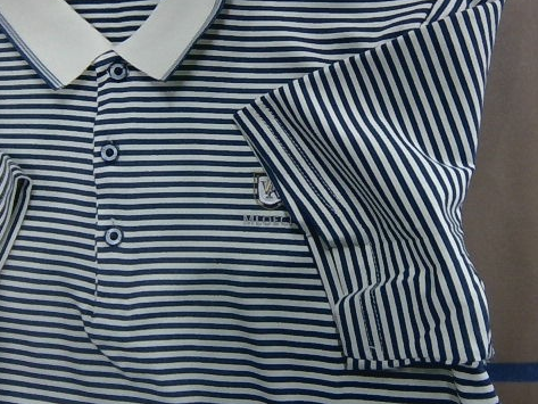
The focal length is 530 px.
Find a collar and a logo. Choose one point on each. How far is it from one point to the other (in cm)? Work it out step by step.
Collar: pixel (59, 43), depth ≈ 32.5 cm
Logo: pixel (266, 197), depth ≈ 30.2 cm
Offset across the image ≈ 15.9 cm
Depth offset = 32.5 − 30.2 = 2.3 cm
Total distance = √(offset across the image² + depth offset²) = √(15.9² + 2.3²) = 16.1 cm
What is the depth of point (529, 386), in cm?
27.2
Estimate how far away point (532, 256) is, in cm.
27.7
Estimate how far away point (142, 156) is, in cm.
31.2
